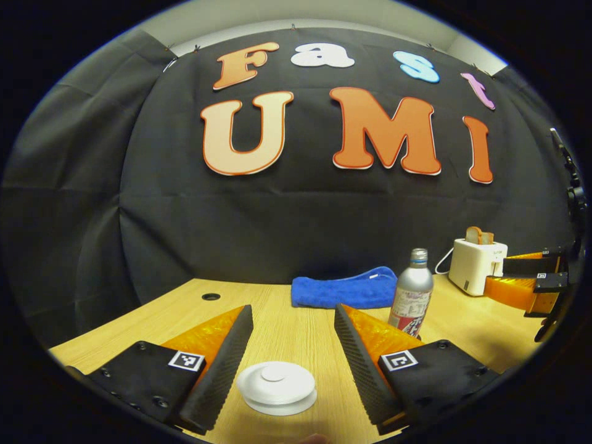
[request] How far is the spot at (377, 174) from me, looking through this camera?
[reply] 523 mm
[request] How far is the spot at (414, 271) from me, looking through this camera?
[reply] 236 mm
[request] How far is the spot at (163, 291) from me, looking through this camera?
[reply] 584 mm
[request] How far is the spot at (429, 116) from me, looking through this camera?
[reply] 452 mm
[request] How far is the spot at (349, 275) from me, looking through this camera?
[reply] 591 mm
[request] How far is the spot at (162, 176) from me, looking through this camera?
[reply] 562 mm
